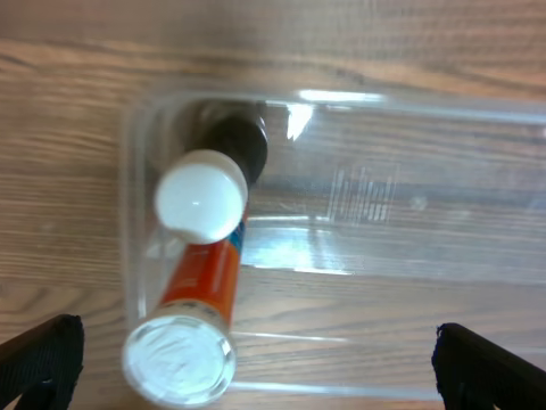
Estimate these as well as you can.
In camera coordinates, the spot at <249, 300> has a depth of 26.6 centimetres.
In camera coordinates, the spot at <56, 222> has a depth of 23.8 centimetres.
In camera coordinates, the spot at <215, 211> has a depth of 12.1 centimetres.
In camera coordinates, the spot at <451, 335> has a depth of 9.1 centimetres.
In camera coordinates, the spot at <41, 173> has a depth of 22.7 centimetres.
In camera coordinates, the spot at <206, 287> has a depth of 12.4 centimetres.
